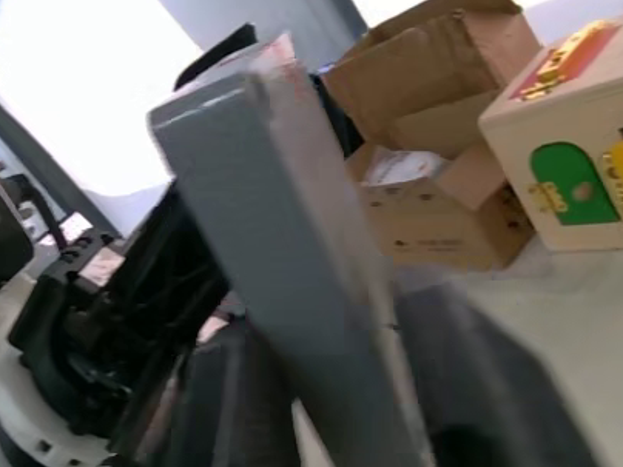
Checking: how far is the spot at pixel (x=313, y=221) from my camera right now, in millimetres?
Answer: The spot at pixel (x=313, y=221) sits about 79 millimetres away.
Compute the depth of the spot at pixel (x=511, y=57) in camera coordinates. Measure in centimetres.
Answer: Its depth is about 63.9 centimetres.
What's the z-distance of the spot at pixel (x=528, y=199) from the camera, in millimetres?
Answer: The camera is 491 millimetres from the spot at pixel (x=528, y=199).
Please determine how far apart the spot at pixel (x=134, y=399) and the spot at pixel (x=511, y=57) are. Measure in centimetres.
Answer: Roughly 59.0 centimetres.
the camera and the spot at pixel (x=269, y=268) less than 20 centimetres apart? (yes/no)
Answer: Yes.
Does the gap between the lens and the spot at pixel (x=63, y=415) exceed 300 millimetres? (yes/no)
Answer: No.
